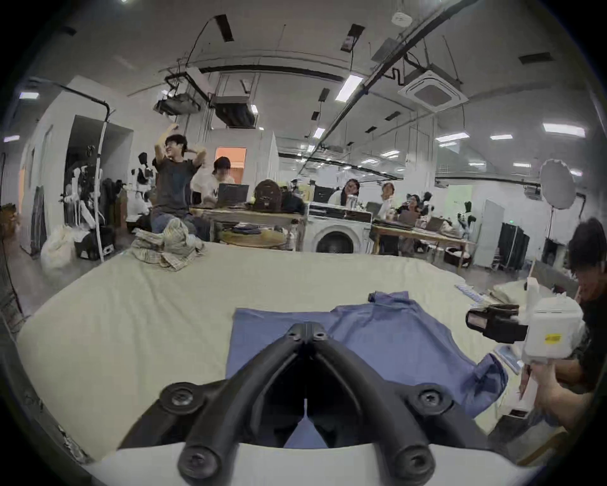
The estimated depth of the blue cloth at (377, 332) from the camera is 440 mm.
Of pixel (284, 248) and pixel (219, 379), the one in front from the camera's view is pixel (219, 379).
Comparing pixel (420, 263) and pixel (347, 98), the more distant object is pixel (347, 98).
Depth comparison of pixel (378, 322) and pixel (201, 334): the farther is pixel (378, 322).
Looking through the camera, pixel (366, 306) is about 541 mm away.
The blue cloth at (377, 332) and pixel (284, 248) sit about 1374 mm from each other.
